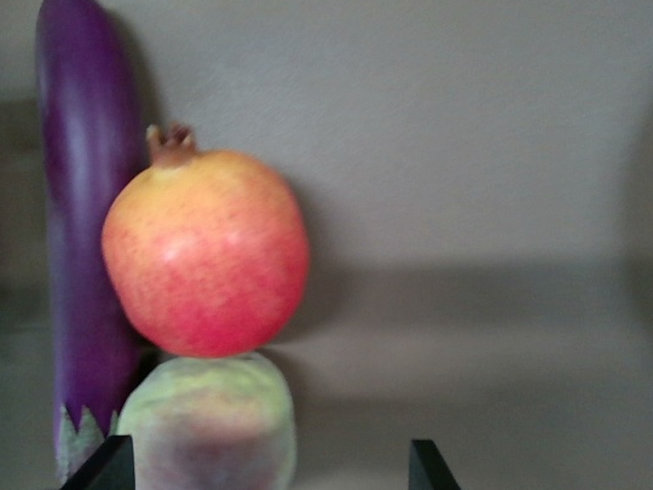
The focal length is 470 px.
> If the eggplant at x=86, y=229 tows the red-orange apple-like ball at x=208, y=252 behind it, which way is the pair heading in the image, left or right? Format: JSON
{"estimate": "left"}
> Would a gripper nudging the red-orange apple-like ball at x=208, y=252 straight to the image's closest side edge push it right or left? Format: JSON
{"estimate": "left"}
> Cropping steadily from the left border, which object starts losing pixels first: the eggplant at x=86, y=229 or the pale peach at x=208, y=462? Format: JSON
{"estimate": "the eggplant"}
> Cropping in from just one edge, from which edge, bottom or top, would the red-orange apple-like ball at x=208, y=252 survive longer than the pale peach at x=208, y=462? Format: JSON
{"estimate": "bottom"}
